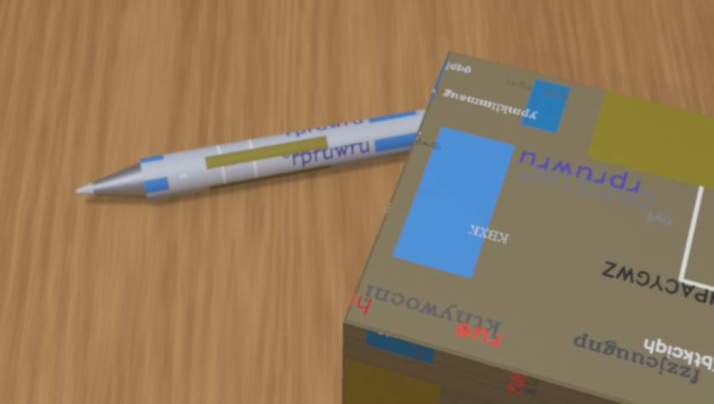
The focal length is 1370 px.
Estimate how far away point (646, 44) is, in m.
0.485
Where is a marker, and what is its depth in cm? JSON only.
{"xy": [262, 158], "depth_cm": 43.6}
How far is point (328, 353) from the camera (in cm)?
40.8
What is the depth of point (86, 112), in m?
0.462
